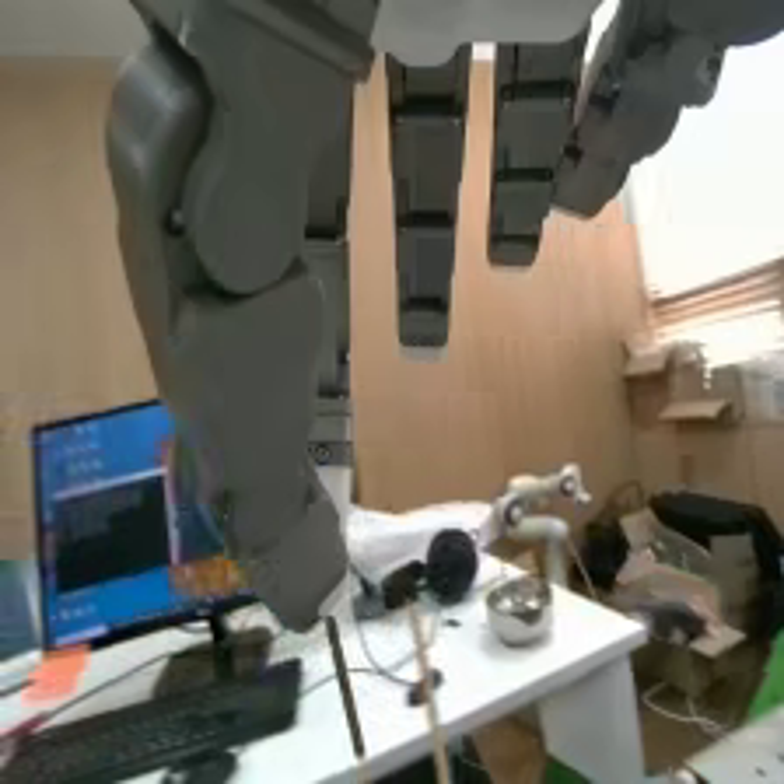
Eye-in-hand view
Sliding the monitor straight sideways out of the frame, which way is the shorter trip, right or left?

left

Using clock directions with 12 straight ahead, is the monitor nearer 9 o'clock or 3 o'clock for someone in front of the camera facing it?

3 o'clock

Which side of the frame should the arm head for if it wants to touch the black keyboard near (176, 729): right or left?

left

